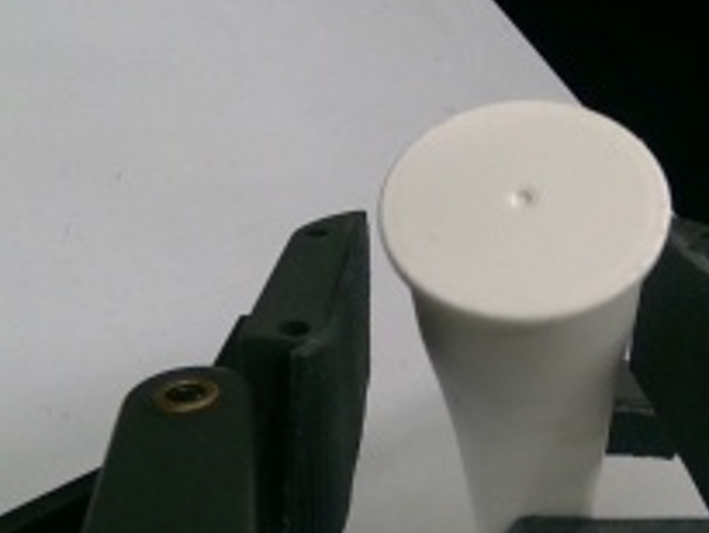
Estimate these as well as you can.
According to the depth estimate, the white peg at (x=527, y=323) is 3.0 inches from the camera.
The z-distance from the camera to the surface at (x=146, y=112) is 11.9 inches.
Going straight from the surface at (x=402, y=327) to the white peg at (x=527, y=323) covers 8.6 inches.
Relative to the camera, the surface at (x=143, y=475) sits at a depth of 2.5 inches.
